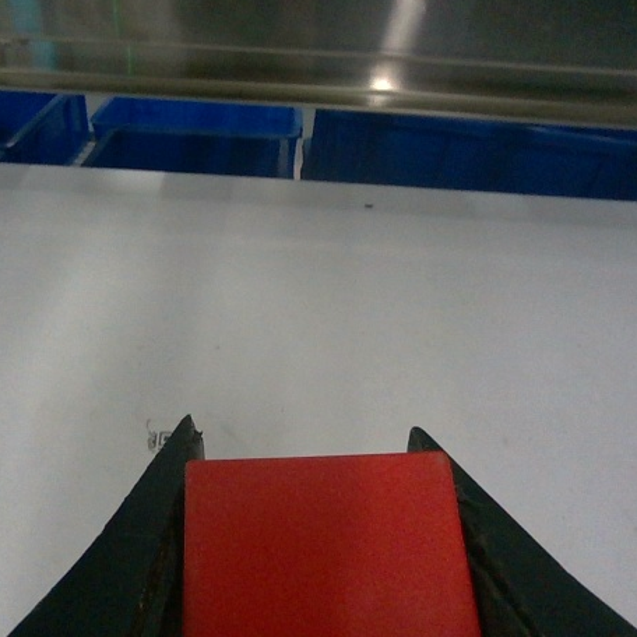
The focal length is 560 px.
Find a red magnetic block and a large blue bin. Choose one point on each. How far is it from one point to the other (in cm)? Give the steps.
Red magnetic block: pixel (315, 546), depth ≈ 6.8 cm
Large blue bin: pixel (355, 147), depth ≈ 67.0 cm
Difference across the image ≈ 25.8 cm
Depth difference = 67.0 - 6.8 = 60.2 cm
Straight-line distance = √(difference across the image² + depth difference²) = √(25.8² + 60.2²) = 65.5 cm
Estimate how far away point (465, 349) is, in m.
0.332
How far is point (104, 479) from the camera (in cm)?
26.9
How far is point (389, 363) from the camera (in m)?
0.322
